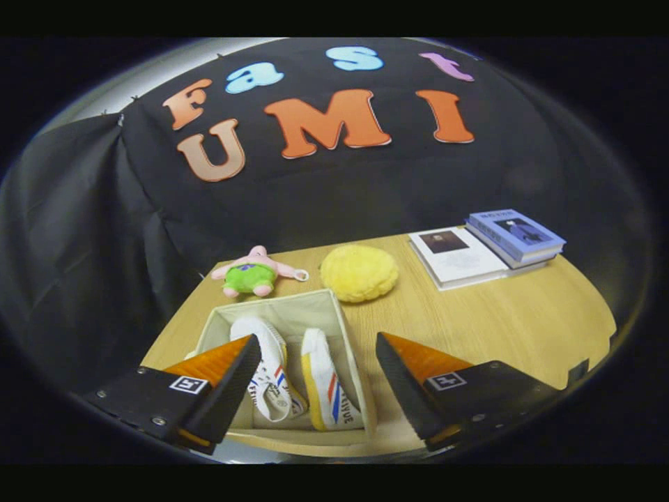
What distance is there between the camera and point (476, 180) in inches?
30.12

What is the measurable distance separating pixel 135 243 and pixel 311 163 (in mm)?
992

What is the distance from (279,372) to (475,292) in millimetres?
420

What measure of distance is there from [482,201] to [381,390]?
913 mm

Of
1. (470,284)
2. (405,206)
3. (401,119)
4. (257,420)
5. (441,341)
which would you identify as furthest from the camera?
(405,206)

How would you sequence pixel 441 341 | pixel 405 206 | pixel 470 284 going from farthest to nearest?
pixel 405 206 > pixel 470 284 > pixel 441 341

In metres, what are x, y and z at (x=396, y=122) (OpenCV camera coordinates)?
(0.234, -0.535, 0.683)

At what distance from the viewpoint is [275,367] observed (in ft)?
0.86

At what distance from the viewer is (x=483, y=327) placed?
12.97 inches

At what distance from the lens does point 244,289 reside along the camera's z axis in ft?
1.74

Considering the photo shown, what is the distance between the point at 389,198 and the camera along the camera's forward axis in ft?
2.78

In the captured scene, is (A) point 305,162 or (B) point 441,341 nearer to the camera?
(B) point 441,341

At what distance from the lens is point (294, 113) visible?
68.4 cm

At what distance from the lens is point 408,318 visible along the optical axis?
406 millimetres

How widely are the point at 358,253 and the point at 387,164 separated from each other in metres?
0.49

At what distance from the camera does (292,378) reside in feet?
1.01

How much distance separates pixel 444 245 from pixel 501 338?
0.34m

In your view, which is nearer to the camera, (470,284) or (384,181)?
(470,284)

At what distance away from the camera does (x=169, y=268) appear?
100.8cm

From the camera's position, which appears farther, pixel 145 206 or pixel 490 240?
pixel 145 206

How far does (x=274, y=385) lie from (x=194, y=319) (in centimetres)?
40.9

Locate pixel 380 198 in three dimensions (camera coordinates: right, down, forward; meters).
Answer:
(0.178, -0.233, 0.850)

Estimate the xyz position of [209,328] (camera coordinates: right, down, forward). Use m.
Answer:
(-0.173, 0.123, 0.265)
